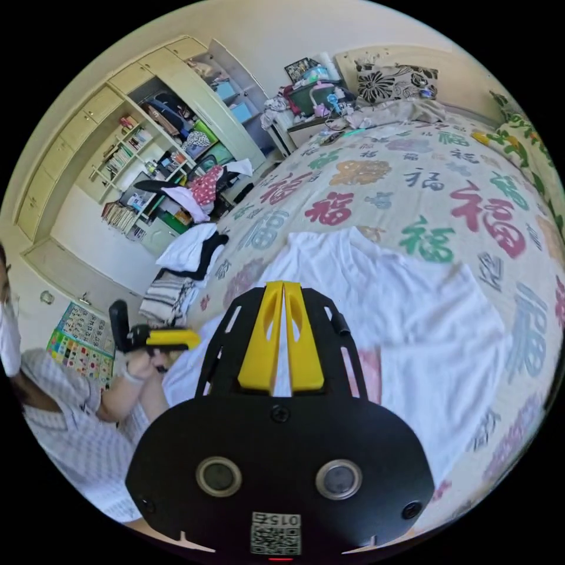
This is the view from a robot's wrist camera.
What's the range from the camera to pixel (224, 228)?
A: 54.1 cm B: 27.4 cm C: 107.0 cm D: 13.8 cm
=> A
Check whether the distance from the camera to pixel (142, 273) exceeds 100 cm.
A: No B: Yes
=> B
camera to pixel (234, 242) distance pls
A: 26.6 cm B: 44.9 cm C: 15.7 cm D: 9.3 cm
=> B
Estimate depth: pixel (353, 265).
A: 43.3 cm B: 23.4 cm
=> B
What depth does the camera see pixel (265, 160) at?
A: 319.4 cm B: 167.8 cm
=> B
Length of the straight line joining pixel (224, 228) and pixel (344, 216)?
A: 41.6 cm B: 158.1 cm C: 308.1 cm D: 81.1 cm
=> A
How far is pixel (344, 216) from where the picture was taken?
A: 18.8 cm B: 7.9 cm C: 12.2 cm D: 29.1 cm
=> D
